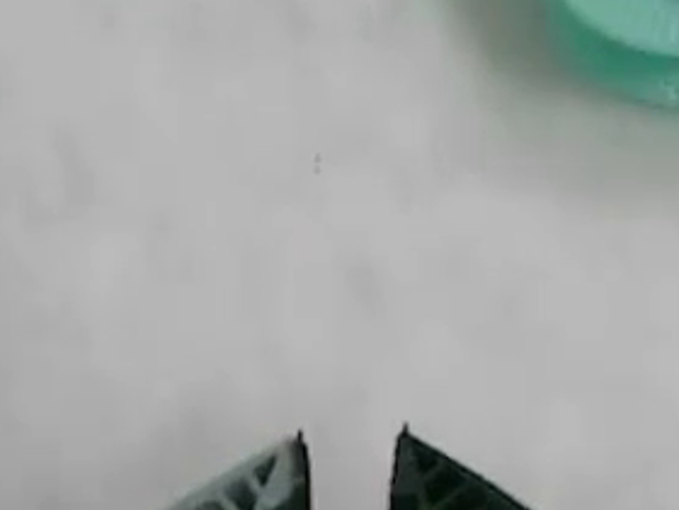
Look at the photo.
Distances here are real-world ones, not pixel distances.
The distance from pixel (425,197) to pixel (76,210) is 6cm.
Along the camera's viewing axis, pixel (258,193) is 17cm out.
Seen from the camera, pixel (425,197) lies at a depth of 16cm.
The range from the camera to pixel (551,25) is 16cm.
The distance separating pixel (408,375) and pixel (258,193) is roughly 4cm.
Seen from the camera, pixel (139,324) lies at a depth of 17cm.
